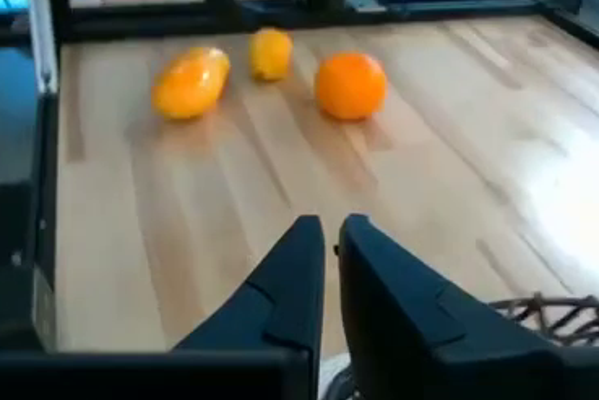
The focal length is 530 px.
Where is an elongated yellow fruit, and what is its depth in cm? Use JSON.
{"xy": [192, 80], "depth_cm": 53.0}
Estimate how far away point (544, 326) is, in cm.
25.8
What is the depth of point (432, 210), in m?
0.467
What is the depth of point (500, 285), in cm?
40.7
